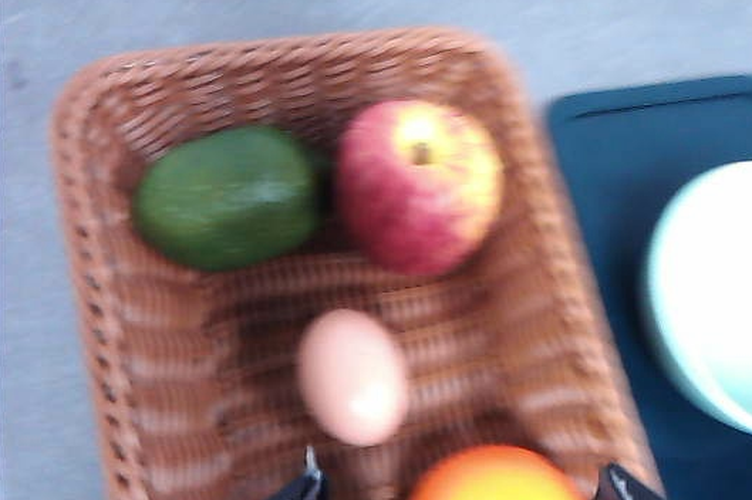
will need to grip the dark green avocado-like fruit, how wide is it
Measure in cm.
roughly 7.5 centimeters
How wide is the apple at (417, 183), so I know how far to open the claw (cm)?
roughly 7.0 centimeters
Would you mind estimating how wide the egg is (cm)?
roughly 4.6 centimeters
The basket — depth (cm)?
roughly 28.0 centimeters
